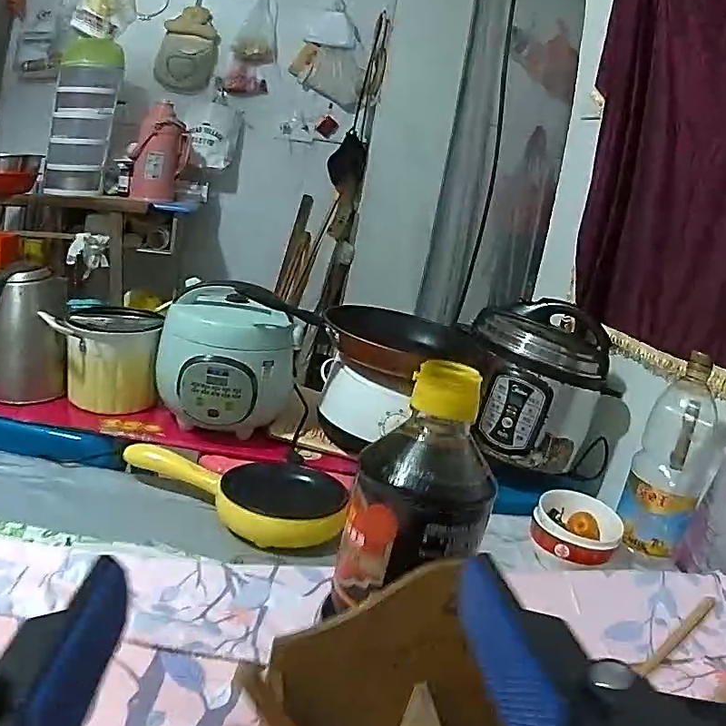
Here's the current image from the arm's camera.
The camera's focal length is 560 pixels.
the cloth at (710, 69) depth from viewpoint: 59 centimetres
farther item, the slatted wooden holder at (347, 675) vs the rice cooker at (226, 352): The rice cooker
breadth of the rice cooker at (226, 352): 21 centimetres
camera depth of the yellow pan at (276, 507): 60 centimetres
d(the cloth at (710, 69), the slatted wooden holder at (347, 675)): 102 centimetres
